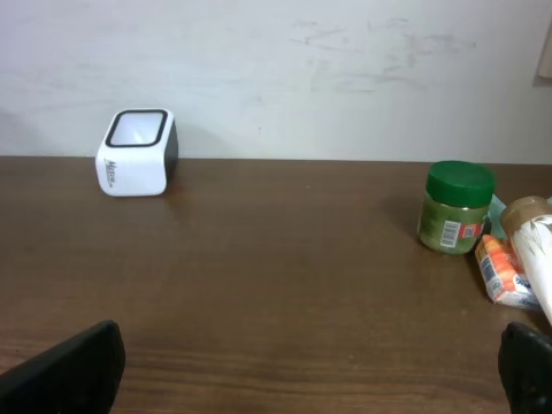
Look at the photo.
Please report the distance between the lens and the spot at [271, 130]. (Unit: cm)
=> Estimated at 60.8 cm.
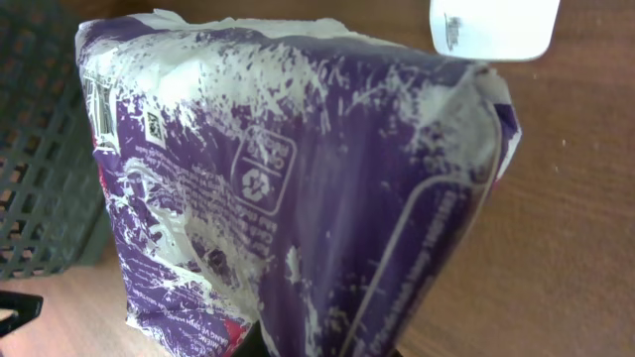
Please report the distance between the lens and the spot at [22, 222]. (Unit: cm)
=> Estimated at 40.1 cm.
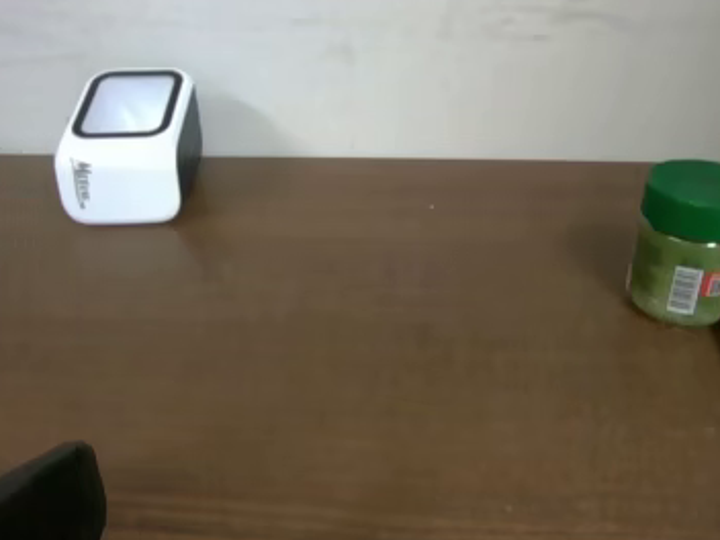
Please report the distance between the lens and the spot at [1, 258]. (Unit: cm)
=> Estimated at 50.1 cm.
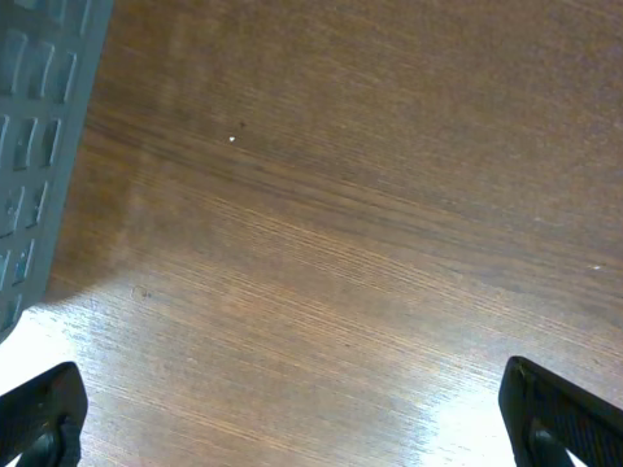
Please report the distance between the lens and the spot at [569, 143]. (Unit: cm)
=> Estimated at 26.2 cm.
